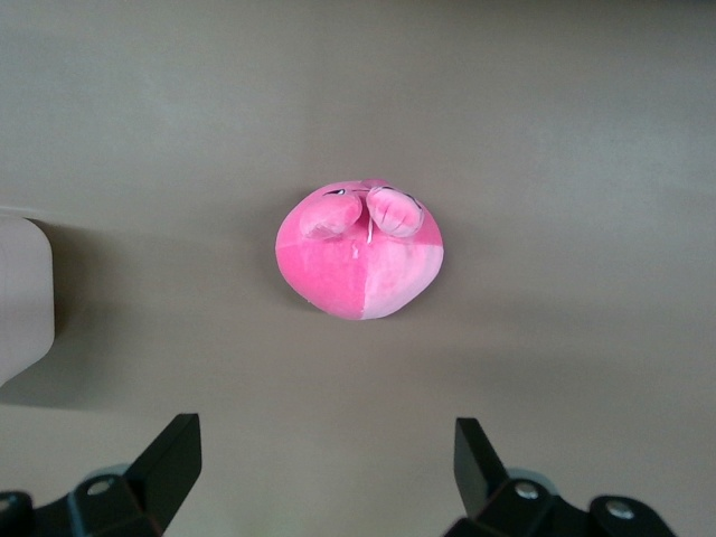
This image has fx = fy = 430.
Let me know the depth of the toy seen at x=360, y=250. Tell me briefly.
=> Somewhere near 16.6 inches.
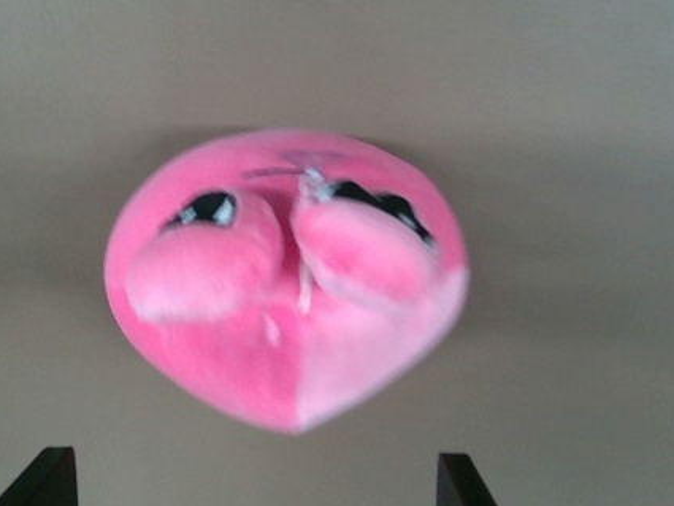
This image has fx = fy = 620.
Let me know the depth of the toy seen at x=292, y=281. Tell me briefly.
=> Somewhere near 9.4 inches.
